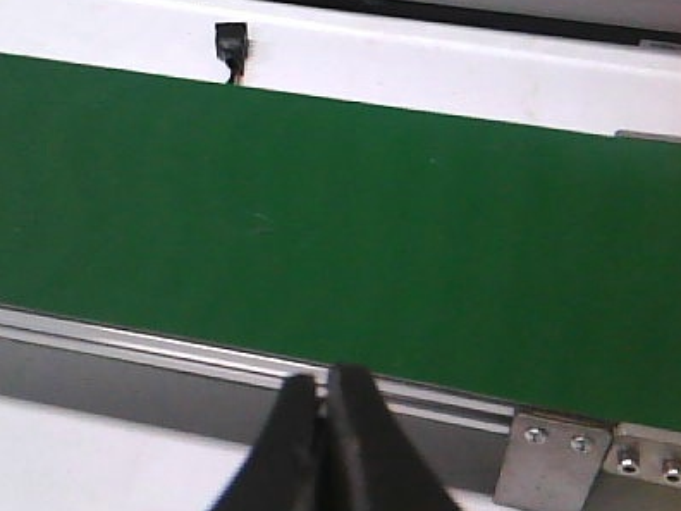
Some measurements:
1. Tell me the distance between the camera and pixel 417,429. Reply in plain English.
Maybe 32.4 cm.
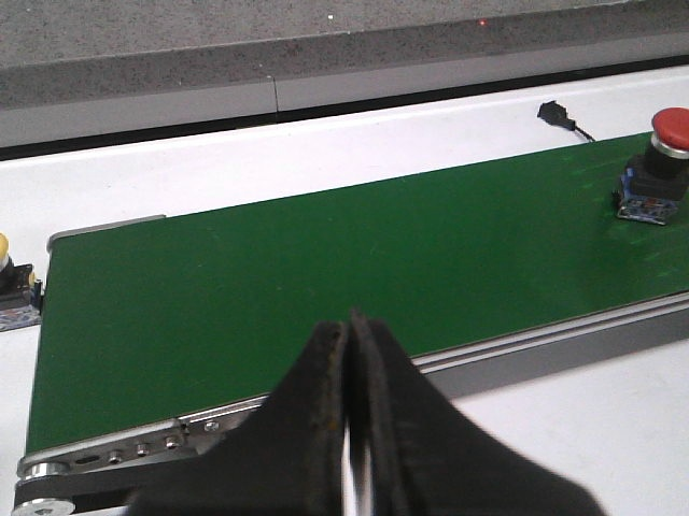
2. Tell me the distance between the camera and pixel 137,385. Reply in plain English.
Maybe 29.1 cm.
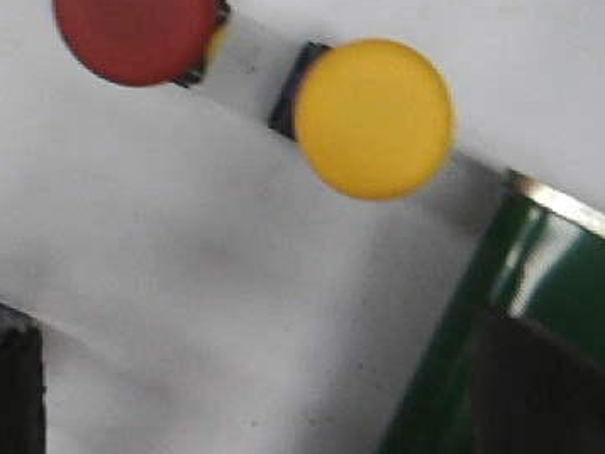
3. Tell me the distance between the camera and pixel 309,143. Reply in plain English.
Maybe 20.0 cm.
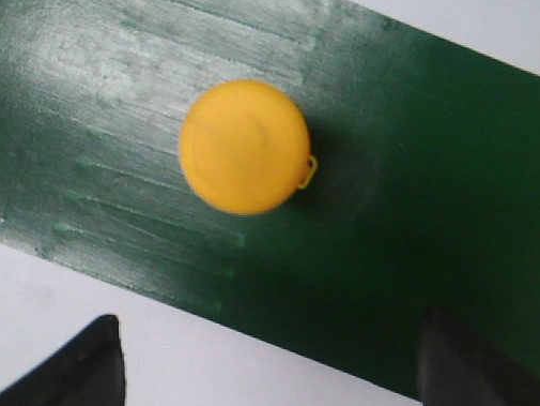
4. Tell me the distance between the camera and pixel 477,254. Reply in plain English.
Maybe 22.5 cm.
